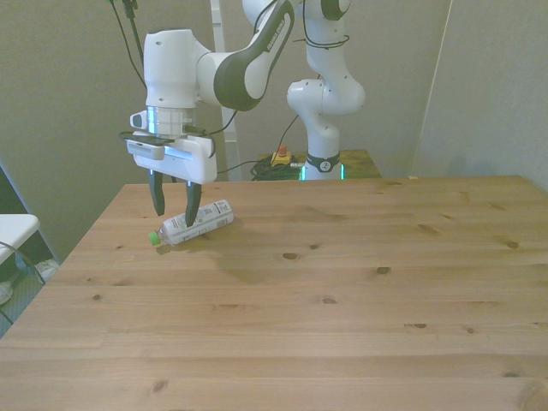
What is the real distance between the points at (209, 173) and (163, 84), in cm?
16.6
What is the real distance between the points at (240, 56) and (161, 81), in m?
0.14
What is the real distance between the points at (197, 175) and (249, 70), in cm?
20.2
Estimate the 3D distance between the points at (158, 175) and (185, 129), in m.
0.14
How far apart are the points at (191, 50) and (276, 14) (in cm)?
17.9
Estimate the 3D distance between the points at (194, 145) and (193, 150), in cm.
0.8
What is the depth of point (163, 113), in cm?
57.2
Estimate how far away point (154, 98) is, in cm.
56.8
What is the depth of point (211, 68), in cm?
58.2
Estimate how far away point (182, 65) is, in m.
0.56
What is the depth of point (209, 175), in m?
0.60
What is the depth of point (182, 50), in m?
0.55
